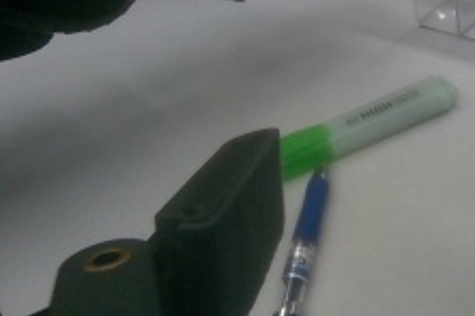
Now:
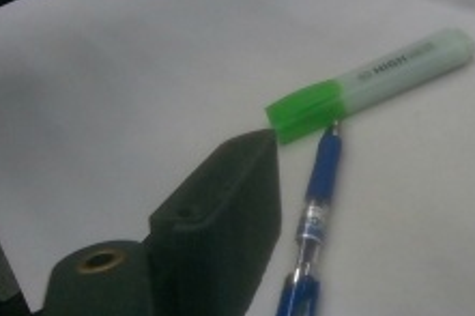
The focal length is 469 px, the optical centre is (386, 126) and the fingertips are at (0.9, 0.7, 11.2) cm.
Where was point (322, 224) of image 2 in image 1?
[308, 264]
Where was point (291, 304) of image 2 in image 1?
out of view
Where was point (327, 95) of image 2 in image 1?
[316, 139]
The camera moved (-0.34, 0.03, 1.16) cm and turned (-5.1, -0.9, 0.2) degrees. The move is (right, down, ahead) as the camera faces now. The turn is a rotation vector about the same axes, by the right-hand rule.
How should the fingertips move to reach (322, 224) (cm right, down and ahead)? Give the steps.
Match in image 1: (308, 264)
Lens distortion: small
Corrected for the turn = (308, 264) rotated by (5.1, 0.9, -0.2) degrees = (318, 220)
Shift in x = 318 - 322 = -4 px, too small to triangulate
Depth ≈ 20.1 cm
Right of the camera = (x - centre x) * depth / focal length = (322 - 386) * 20.1 / 469 = -2.7 cm
Down from the camera = (y - centre y) * depth / focal length = (224 - 126) * 20.1 / 469 = 4.2 cm
From the fingertips = (right, down, depth) - fingertips = (-2.7, 4.2, 20.1) - (0.9, 0.7, 11.2) = (-3.6, 3.5, 8.9) cm
Between the fingers? no
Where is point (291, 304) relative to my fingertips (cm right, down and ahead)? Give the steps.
Match in image 1: out of view, so can't triangulate
Depth ≈ 17.5 cm
Right of the camera = (x - centre x) * depth / focal length = (291 - 386) * 17.5 / 469 = -3.5 cm
Down from the camera = (y - centre y) * depth / focal length = (304 - 126) * 17.5 / 469 = 6.6 cm
From the fingertips = (right, down, depth) - fingertips = (-3.5, 6.6, 17.5) - (0.9, 0.7, 11.2) = (-4.4, 5.9, 6.3) cm
Between the fingers? no
